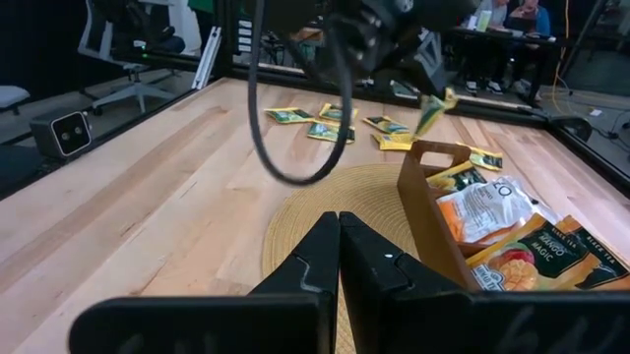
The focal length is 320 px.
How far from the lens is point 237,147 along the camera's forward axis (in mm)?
454

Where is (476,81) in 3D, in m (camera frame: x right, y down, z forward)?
(1.780, -1.041, 3.478)

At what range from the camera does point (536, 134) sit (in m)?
0.63

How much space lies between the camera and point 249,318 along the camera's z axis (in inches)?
1.39

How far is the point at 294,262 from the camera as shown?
2.77 inches

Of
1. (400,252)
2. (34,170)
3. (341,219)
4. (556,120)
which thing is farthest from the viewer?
(556,120)

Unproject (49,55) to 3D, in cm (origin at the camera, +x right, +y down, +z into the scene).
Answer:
(-196.5, -89.7, 235.4)

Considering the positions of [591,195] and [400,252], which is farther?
[591,195]

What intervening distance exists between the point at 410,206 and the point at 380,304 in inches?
11.53

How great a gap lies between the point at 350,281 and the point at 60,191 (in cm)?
36.8

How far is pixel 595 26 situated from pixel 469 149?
424.9 centimetres

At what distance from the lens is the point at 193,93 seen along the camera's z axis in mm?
626

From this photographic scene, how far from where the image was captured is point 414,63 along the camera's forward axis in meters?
0.30

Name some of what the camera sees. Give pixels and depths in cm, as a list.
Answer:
- tray (425, 211): 28.6 cm

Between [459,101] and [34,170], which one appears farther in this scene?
[459,101]

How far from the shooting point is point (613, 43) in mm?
3311

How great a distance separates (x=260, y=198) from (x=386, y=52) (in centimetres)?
19.7

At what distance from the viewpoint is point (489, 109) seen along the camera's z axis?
684mm
